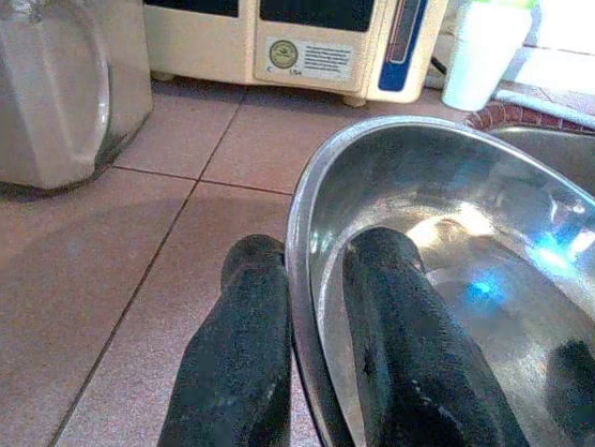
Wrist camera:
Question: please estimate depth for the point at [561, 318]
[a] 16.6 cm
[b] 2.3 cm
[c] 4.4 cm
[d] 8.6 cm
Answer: a

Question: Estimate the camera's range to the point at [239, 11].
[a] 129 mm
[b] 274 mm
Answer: b

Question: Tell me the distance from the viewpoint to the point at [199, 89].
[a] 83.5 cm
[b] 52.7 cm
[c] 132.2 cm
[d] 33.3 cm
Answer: d

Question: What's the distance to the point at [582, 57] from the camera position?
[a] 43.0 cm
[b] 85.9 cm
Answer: a

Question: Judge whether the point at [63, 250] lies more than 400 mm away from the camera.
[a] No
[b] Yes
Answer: a

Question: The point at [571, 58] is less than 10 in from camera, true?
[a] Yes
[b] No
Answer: b

